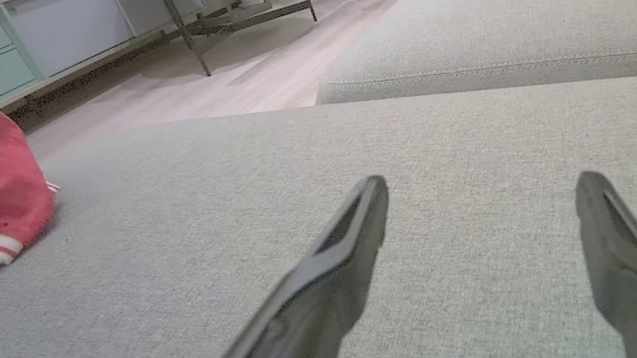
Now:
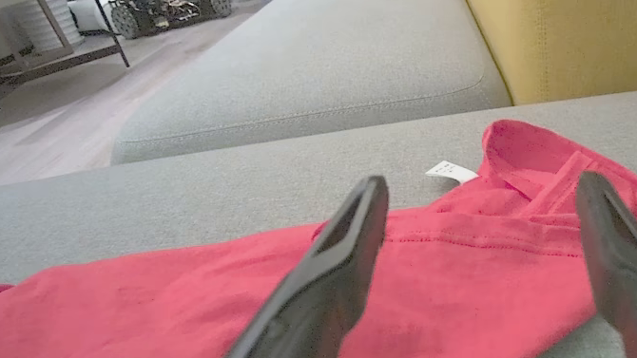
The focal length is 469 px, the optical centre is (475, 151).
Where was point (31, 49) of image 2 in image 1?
[239, 4]
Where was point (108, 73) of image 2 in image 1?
[299, 27]
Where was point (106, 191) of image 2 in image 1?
[327, 128]
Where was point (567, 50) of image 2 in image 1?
out of view
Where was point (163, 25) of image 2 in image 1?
out of view
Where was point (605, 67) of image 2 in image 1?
out of view
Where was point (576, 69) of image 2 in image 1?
out of view
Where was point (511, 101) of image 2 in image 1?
out of view
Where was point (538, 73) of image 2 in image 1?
out of view
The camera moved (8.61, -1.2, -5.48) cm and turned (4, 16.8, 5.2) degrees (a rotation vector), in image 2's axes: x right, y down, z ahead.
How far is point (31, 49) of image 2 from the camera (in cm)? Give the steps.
Same point in image 1: (239, 4)
Lens distortion: too large to triangulate
Depth ~ 278.2 cm
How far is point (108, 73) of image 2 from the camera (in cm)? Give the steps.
Same point in image 1: (299, 27)
Lens distortion: small
Corrected for the turn = (299, 27) rotated by (-4, -16.8, -5.2) degrees = (110, 69)
Disparity in y = 69 - 73 = -4 px, too small to triangulate
Depth ~ 218.3 cm
